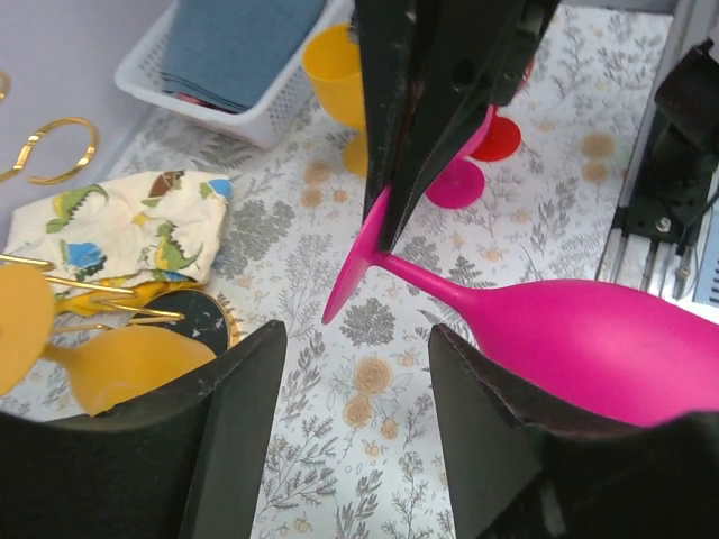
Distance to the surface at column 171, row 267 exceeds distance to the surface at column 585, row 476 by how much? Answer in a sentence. Relative to the surface at column 585, row 476, the surface at column 171, row 267 is further back by 18.2 in.
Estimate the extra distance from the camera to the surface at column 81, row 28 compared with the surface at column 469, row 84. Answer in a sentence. Depth-wise, the surface at column 81, row 28 exceeds the surface at column 469, row 84 by 18.7 in.
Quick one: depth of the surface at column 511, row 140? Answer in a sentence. The surface at column 511, row 140 sits 21.6 in from the camera.
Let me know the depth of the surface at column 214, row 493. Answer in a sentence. The camera is separated from the surface at column 214, row 493 by 3.2 in.
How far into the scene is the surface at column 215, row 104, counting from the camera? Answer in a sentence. The distance between the lens and the surface at column 215, row 104 is 24.1 in.
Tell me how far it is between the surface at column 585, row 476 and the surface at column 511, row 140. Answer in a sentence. Going straight from the surface at column 585, row 476 to the surface at column 511, row 140 covers 22.0 in.
